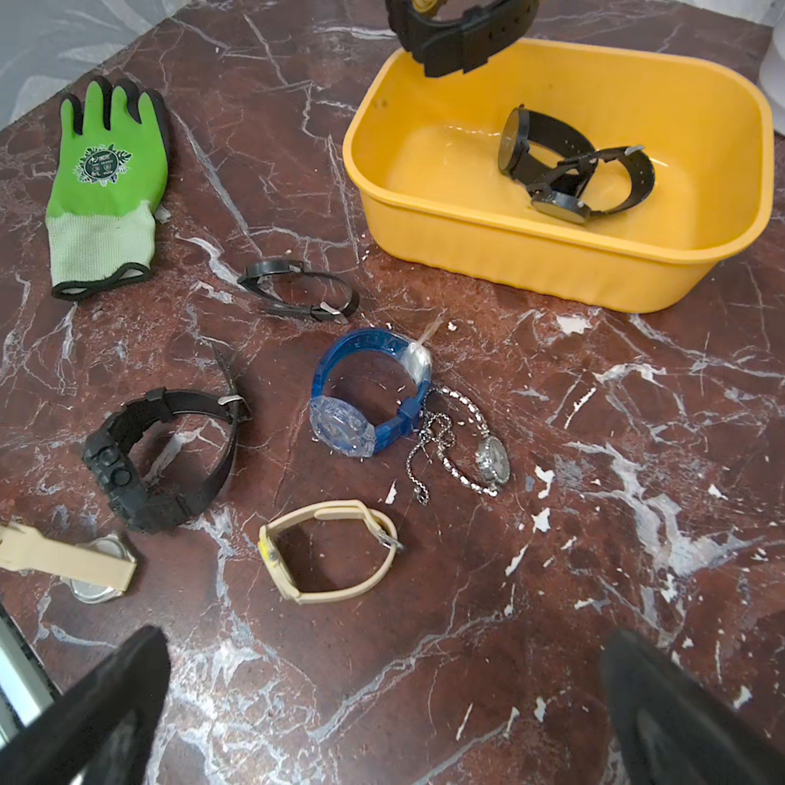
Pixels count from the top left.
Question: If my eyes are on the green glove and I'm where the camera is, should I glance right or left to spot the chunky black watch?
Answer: right

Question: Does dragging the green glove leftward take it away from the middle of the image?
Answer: yes

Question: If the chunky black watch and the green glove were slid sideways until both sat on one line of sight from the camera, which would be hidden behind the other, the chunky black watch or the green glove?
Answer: the green glove

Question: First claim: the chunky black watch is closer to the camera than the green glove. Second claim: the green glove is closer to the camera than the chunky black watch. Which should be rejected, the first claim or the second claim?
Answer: the second claim

